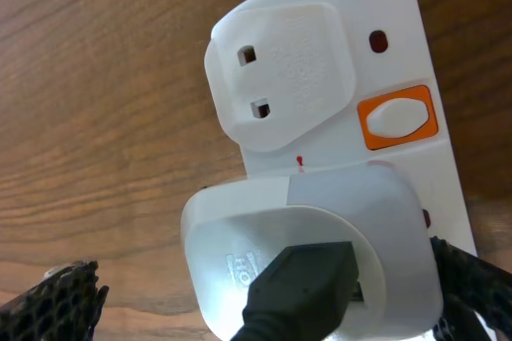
Query: Could you check which is nearer to the camera, the black plug at (302, 289) or the white adapter at (322, 78)? Answer in a sentence.
Result: Looking at the black plug at (302, 289) and the white adapter at (322, 78), the camera sits closer to the black plug.
Query: Give me the range from the camera to the orange rocker switch at (397, 116). No need to be exact. Answer in a sentence.
Result: The camera sees the orange rocker switch at (397, 116) at a depth of 4 in.
Query: Distance between the white adapter at (322, 78) and the orange rocker switch at (397, 116) please
No need to be exact. Answer in a sentence.
Result: The 3D distance between the white adapter at (322, 78) and the orange rocker switch at (397, 116) comes to 1 in.
